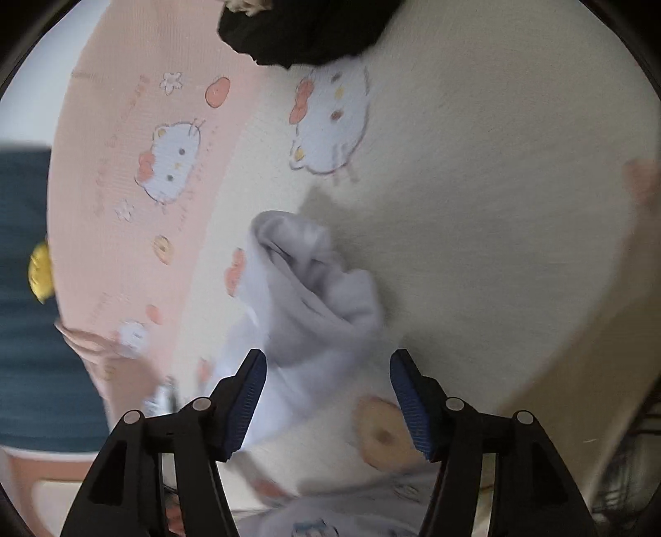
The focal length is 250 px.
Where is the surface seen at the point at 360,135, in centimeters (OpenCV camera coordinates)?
(2.0, -9.3, 13.9)

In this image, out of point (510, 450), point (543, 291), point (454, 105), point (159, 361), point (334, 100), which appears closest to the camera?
point (510, 450)

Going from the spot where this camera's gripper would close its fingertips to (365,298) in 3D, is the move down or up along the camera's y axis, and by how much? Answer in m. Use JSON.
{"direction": "up", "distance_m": 0.030}

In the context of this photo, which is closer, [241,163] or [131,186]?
[241,163]

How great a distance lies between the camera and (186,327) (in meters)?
0.404

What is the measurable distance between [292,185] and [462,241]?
5.31 inches

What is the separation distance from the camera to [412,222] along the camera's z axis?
0.118 meters

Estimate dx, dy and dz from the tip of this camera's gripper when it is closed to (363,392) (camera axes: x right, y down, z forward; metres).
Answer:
(0.019, 0.026, 0.008)

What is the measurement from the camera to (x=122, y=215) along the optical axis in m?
0.421

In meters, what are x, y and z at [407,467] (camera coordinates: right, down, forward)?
(0.045, 0.104, 0.112)

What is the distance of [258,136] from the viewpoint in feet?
0.774

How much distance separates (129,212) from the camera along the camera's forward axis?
1.389 ft

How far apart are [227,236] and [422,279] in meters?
0.230

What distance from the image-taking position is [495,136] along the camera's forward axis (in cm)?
8.4

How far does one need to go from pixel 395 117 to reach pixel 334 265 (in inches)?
3.74

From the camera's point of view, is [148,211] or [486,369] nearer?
[486,369]

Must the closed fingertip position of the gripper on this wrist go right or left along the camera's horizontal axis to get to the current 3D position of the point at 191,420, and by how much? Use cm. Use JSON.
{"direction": "left", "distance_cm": 4.4}

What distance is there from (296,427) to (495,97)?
0.256m

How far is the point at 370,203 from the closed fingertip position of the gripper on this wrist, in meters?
0.085

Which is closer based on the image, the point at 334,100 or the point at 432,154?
the point at 432,154

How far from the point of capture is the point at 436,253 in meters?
0.110

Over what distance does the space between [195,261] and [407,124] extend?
1.171 ft

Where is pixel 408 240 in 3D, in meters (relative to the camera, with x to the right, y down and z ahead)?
(0.039, -0.022, 0.120)

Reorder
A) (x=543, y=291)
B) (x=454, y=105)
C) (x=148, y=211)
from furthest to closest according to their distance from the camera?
(x=148, y=211) → (x=454, y=105) → (x=543, y=291)

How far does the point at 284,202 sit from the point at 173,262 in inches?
15.88

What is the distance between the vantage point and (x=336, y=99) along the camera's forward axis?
0.152 m

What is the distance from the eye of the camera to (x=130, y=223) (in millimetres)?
438
